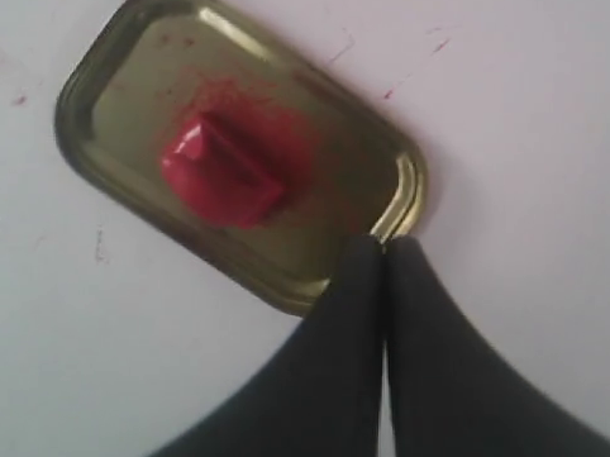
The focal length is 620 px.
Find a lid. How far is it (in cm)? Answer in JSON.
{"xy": [130, 85], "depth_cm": 24.1}
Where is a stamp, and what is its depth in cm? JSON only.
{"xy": [224, 171], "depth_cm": 23.0}
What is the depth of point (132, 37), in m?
0.24
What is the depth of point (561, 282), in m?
0.25
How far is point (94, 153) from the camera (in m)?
0.24
